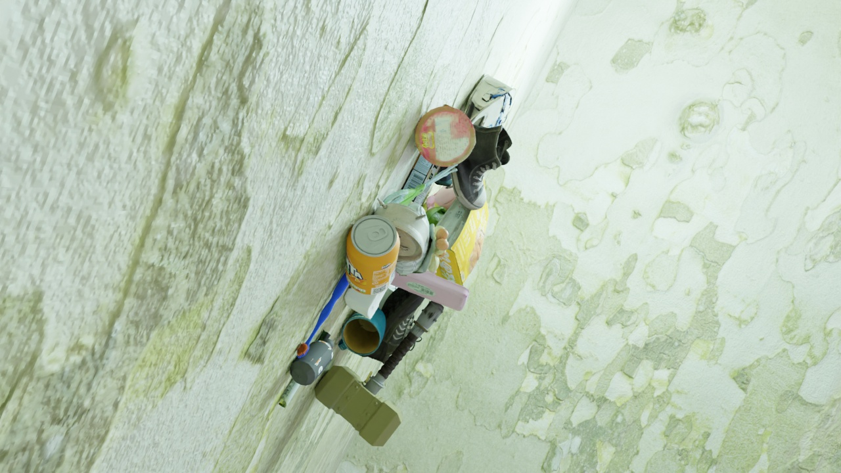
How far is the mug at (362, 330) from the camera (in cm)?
128.2
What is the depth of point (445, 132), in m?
0.970
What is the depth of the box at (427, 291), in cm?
134.6
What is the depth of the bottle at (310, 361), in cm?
100.4
